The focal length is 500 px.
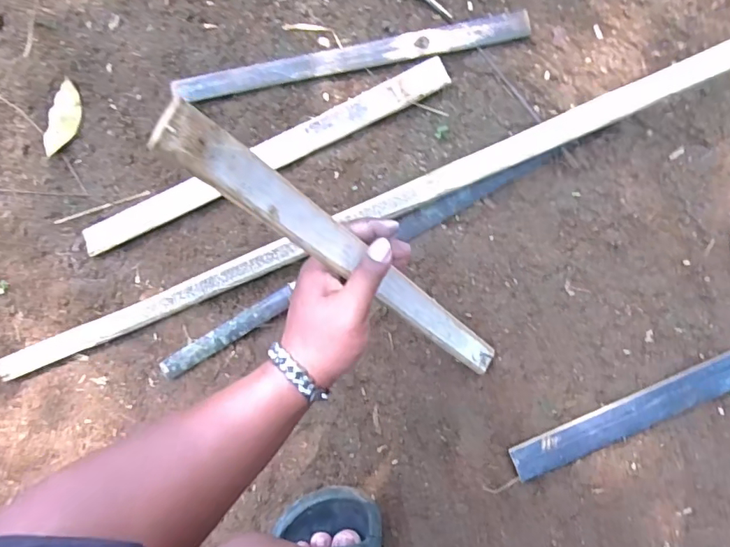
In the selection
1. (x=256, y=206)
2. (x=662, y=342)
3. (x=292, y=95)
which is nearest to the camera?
(x=256, y=206)

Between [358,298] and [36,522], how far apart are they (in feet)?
0.741

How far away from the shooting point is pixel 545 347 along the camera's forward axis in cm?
54.4

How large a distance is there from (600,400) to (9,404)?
0.693 metres

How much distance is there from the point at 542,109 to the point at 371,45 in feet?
0.687

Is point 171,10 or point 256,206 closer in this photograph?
point 256,206

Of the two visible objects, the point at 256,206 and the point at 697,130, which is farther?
the point at 697,130

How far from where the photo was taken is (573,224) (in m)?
0.546

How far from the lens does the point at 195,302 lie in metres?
0.587

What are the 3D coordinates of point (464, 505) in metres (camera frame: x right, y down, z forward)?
(0.107, 0.250, 0.540)

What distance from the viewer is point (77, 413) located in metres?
0.606

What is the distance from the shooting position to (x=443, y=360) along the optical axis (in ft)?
1.826

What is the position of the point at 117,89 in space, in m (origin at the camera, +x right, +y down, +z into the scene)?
(-0.322, -0.239, 0.651)

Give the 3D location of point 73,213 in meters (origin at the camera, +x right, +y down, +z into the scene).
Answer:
(-0.370, -0.077, 0.637)

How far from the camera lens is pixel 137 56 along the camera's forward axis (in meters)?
0.645

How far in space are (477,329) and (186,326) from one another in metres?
0.336

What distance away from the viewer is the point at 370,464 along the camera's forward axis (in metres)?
0.555

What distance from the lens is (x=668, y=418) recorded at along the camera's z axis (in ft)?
1.675

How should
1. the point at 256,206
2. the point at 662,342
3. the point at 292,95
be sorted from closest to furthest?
the point at 256,206, the point at 662,342, the point at 292,95

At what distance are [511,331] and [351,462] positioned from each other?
22.9cm

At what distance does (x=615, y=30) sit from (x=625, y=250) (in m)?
0.250

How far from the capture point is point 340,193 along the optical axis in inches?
23.16
